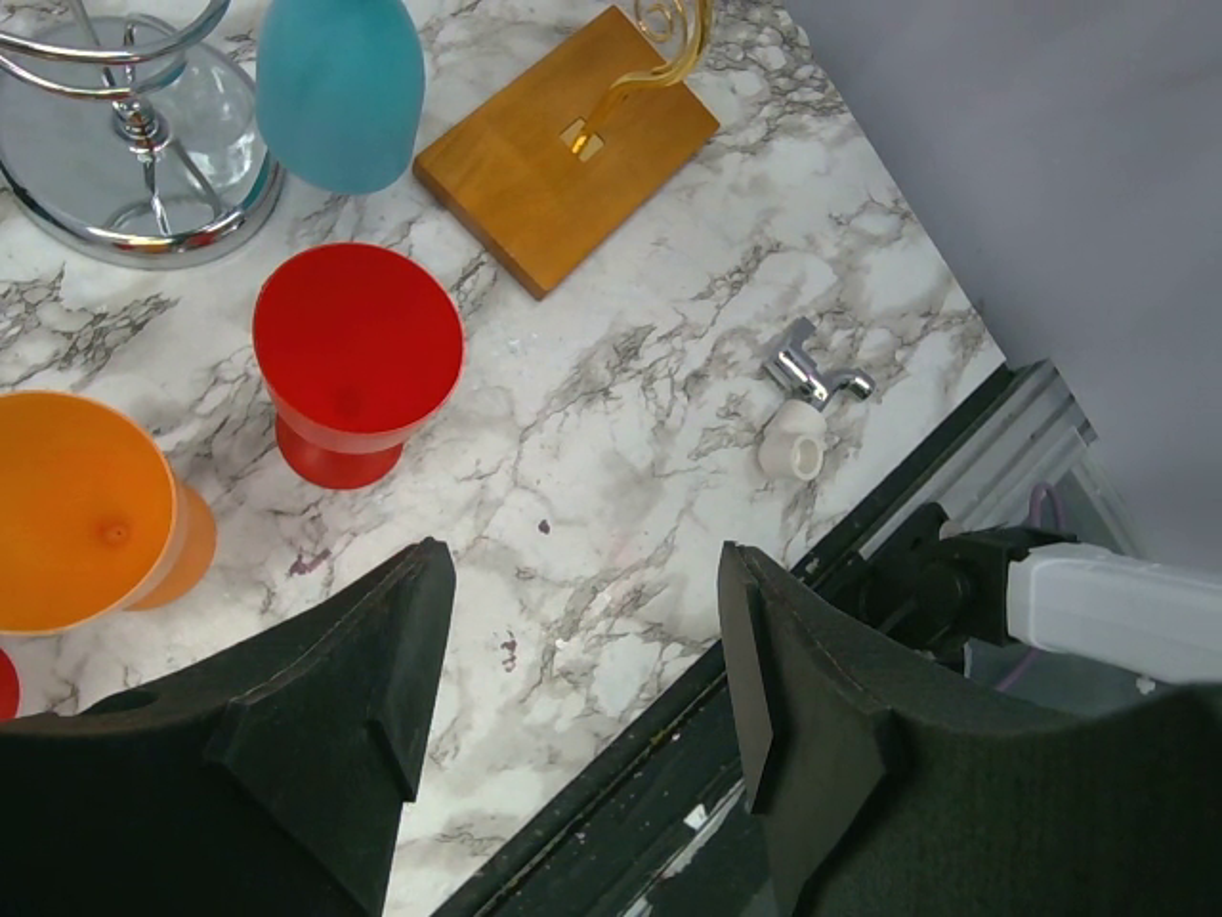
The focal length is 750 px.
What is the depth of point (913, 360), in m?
0.648
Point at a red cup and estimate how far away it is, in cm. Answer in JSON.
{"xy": [358, 333], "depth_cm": 32.2}
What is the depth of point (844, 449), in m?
0.603
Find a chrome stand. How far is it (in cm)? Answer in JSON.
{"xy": [159, 176], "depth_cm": 42.5}
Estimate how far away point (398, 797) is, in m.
0.114
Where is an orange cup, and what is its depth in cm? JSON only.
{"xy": [104, 533], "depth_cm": 35.6}
